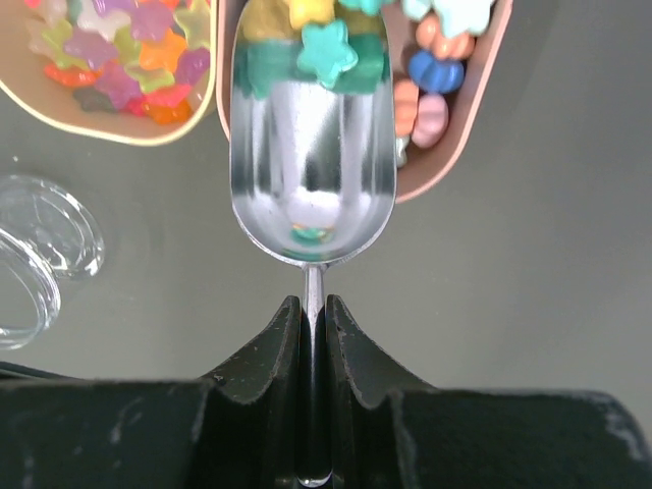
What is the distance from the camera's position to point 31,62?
0.578 feet

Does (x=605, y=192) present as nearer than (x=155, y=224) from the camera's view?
Yes

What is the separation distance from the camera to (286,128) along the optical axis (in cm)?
13.3

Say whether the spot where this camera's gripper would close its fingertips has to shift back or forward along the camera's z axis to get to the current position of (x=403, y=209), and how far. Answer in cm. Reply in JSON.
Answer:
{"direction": "forward", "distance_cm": 7.3}

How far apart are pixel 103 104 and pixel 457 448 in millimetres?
214

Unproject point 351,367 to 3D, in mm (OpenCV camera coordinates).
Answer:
(5, 25, 82)

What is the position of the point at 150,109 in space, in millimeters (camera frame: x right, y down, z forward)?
(-83, -66, 188)

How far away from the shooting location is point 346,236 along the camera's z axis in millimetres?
137

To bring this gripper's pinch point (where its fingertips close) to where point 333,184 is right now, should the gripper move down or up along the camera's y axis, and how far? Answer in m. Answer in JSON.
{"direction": "up", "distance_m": 0.041}

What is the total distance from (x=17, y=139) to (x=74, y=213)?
0.163ft

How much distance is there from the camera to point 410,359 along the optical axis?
0.28m

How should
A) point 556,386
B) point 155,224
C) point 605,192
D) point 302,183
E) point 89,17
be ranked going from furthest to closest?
point 556,386 > point 155,224 > point 605,192 > point 89,17 > point 302,183

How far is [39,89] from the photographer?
6.99 inches

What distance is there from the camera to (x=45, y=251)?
10.41 inches

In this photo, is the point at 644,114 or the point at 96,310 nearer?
the point at 644,114

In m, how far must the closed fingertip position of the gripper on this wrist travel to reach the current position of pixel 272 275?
0.11

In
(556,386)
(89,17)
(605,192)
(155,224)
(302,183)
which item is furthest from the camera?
(556,386)

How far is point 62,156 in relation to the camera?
0.23 meters

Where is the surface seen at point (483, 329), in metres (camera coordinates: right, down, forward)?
(0.103, 0.053, 0.260)

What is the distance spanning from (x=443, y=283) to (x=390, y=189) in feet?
0.41

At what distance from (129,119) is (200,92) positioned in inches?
1.53

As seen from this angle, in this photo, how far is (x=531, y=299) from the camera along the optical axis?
0.24 metres

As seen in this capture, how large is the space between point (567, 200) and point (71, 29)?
0.828 ft

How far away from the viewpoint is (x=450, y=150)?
0.17 metres

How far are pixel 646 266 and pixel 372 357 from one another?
0.22 meters

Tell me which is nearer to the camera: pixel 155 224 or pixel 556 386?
pixel 155 224

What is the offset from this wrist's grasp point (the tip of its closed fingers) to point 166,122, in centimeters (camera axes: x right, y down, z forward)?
(-7.1, -7.9, 3.8)
